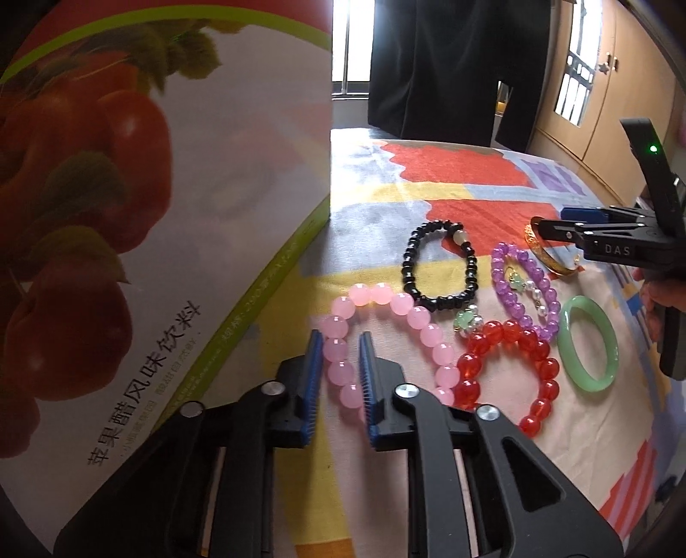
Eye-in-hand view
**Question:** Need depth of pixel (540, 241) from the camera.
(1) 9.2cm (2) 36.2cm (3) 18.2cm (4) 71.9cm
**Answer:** (3) 18.2cm

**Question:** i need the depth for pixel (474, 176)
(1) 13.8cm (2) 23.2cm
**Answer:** (2) 23.2cm

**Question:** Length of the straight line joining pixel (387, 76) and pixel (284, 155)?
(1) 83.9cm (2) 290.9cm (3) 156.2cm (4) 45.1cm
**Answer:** (1) 83.9cm

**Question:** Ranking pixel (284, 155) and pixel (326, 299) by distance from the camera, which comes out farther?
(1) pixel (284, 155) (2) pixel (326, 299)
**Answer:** (2) pixel (326, 299)

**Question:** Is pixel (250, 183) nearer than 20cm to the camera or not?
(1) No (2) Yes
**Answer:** (2) Yes

